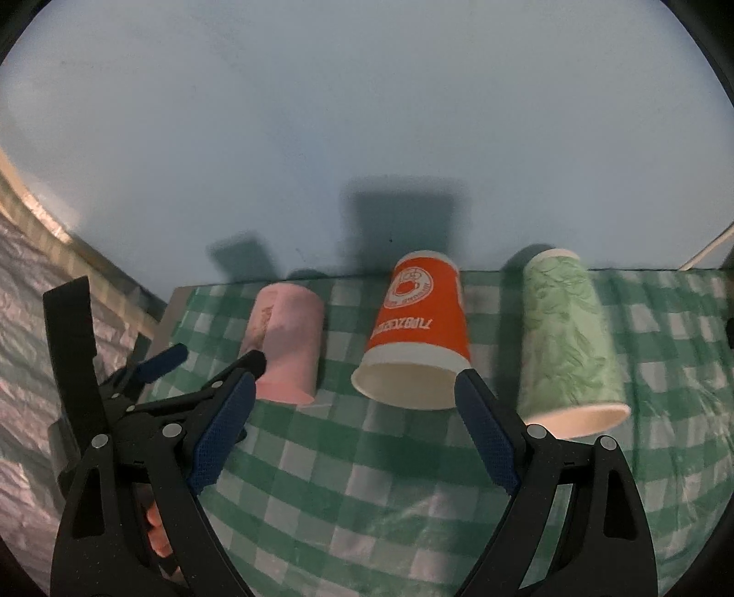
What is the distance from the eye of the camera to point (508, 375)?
19.9cm

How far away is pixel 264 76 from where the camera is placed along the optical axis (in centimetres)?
13.2

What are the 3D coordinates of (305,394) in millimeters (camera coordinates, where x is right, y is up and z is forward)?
(-41, -78, 221)

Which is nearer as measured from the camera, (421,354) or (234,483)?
(421,354)

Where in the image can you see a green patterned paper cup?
(569, 340)

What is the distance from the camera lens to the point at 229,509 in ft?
0.676

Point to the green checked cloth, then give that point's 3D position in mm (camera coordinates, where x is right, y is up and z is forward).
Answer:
(367, 482), at (9, -147, 192)

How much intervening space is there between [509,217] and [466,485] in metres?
0.210

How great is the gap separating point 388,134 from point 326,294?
184 mm

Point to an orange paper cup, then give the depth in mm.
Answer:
[420, 331], 166 mm

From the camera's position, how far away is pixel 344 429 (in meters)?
0.223

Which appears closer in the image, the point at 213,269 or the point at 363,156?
the point at 363,156

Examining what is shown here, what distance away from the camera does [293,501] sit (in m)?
0.198

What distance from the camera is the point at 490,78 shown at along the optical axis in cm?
11.1

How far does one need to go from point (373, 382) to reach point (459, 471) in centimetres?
9.9

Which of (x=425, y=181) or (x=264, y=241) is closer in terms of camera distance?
(x=425, y=181)

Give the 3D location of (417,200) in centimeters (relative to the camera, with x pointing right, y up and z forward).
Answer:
(4.8, 7.6, 20.8)

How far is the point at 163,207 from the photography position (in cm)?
25.8

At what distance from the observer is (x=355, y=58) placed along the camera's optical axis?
0.118m

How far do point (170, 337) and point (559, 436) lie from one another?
49.2cm
